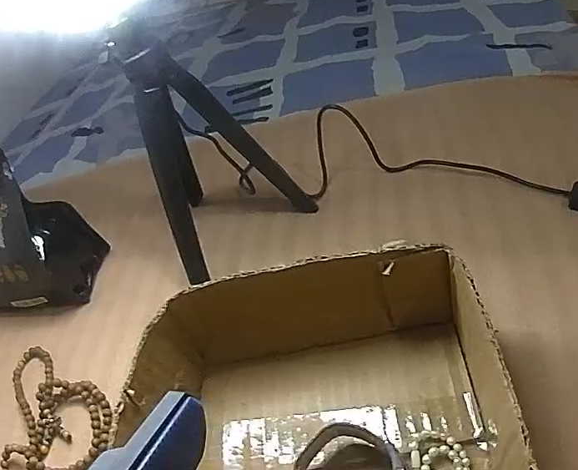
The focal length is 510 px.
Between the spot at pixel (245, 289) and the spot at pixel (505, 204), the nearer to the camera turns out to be the spot at pixel (245, 289).
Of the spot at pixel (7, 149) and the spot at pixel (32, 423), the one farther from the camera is the spot at pixel (7, 149).
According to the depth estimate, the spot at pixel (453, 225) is 13.3 inches from the camera.
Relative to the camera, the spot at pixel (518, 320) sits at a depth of 10.5 inches.
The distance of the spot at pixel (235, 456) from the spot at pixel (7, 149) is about 31.1 inches.
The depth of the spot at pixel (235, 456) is 9.9 inches.
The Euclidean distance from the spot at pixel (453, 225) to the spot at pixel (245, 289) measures 6.1 inches.
